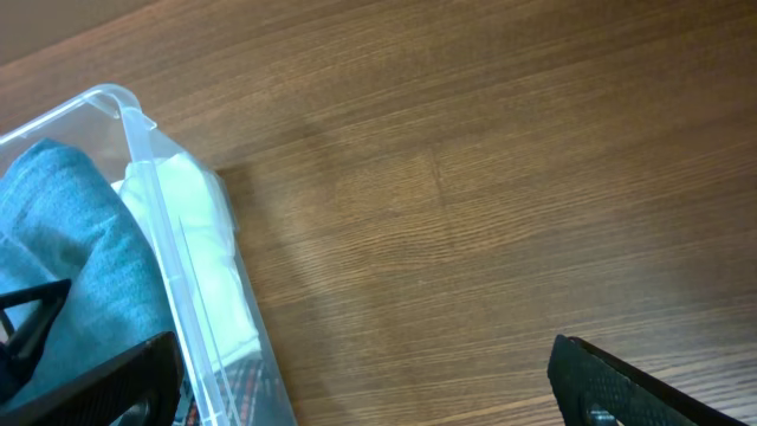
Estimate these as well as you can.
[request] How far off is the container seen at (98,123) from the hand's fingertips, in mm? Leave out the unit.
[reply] 290
